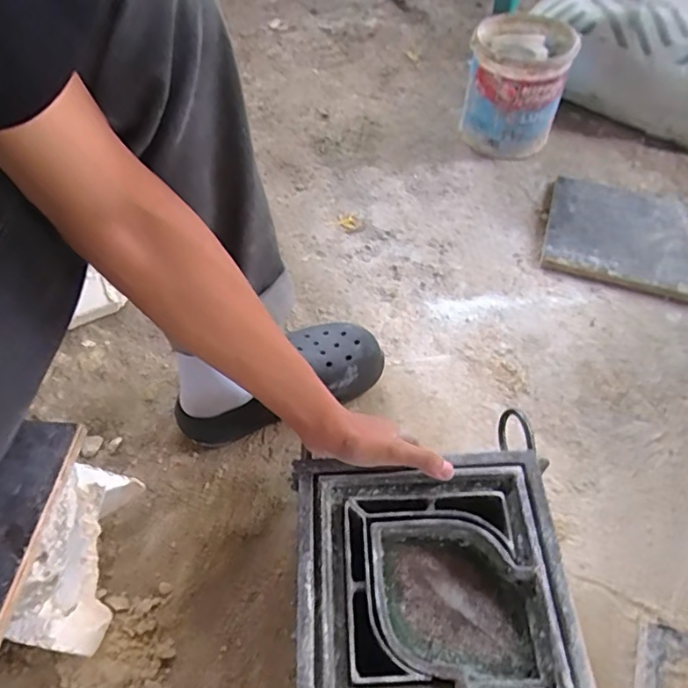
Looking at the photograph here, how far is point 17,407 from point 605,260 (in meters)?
0.853

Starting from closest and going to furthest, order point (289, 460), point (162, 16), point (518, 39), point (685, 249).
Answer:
point (162, 16), point (289, 460), point (685, 249), point (518, 39)

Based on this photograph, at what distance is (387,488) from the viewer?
498mm

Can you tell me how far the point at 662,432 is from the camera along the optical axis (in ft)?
2.306

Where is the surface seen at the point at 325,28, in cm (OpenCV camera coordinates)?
(-4.8, -82.0, 138.7)

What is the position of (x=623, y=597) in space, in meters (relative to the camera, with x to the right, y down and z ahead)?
(0.303, 0.275, 0.565)

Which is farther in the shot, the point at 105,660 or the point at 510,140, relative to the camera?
the point at 510,140

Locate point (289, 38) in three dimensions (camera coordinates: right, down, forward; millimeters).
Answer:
(-139, -778, 1356)

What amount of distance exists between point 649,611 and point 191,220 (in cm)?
60.2

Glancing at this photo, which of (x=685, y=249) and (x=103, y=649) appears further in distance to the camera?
(x=685, y=249)

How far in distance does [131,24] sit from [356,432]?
0.349 m

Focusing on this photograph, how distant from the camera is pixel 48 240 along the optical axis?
0.368m

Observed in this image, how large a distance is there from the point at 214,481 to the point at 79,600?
185mm

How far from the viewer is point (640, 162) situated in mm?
1136

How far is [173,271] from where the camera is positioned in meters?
0.368

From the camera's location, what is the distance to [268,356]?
0.427 meters

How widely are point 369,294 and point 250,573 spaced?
1.431 feet

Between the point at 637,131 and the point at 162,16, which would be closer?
the point at 162,16

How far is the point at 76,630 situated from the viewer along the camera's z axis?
0.499 m

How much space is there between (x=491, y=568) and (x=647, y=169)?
992mm

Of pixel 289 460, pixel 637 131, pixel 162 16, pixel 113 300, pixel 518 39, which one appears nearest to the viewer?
pixel 162 16

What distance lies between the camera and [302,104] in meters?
1.158

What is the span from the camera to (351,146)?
3.531 ft
